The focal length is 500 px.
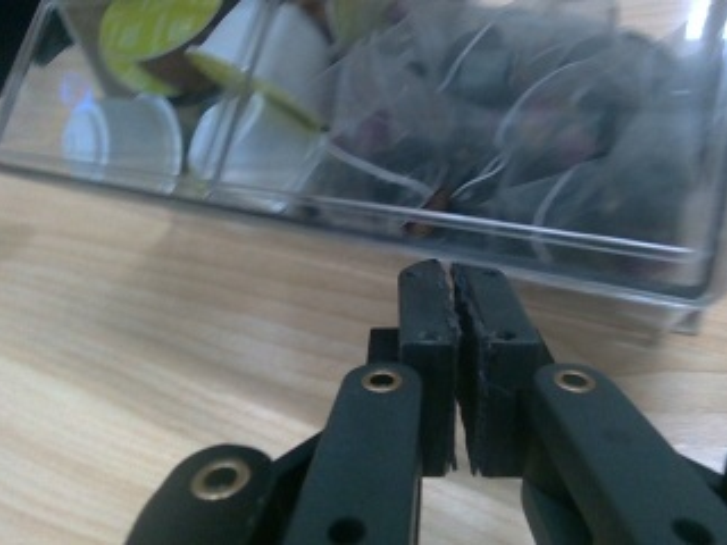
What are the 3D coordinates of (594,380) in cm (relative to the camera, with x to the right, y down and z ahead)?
(3.3, 1.6, 6.8)

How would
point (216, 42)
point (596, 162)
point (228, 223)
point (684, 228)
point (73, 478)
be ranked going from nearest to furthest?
point (684, 228) → point (596, 162) → point (216, 42) → point (73, 478) → point (228, 223)

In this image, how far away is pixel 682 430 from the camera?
0.451 ft

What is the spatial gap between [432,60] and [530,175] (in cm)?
5.7

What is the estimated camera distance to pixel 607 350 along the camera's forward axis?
160 mm

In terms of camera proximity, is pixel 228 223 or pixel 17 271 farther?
pixel 17 271

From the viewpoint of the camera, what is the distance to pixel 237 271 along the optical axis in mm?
245

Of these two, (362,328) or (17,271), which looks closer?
(362,328)

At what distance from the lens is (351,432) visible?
6.1 centimetres

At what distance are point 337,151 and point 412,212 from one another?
32 mm

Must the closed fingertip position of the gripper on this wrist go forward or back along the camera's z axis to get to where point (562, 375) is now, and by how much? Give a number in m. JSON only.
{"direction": "back", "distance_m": 0.041}

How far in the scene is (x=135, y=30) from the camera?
0.635ft

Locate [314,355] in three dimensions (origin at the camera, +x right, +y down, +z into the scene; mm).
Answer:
(-19, 33, 198)

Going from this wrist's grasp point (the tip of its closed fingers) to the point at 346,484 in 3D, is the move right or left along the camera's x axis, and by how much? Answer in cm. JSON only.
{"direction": "left", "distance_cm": 2.0}

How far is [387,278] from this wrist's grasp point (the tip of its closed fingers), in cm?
10.0

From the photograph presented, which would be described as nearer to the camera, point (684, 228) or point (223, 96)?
point (684, 228)

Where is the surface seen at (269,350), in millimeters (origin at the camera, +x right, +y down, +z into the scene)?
(-38, 32, 207)

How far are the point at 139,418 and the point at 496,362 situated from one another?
0.582ft

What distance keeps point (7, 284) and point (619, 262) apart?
33.0 centimetres

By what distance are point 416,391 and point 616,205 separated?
79 millimetres

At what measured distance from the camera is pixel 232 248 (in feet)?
0.845

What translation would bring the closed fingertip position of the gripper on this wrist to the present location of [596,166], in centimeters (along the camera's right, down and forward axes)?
(4.1, -3.4, 1.1)

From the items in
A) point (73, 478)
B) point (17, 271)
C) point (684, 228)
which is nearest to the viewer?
point (684, 228)

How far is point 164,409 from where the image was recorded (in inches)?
8.07

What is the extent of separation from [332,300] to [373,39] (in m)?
0.104

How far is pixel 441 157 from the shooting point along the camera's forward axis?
5.50 inches

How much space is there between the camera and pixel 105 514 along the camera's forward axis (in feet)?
0.602
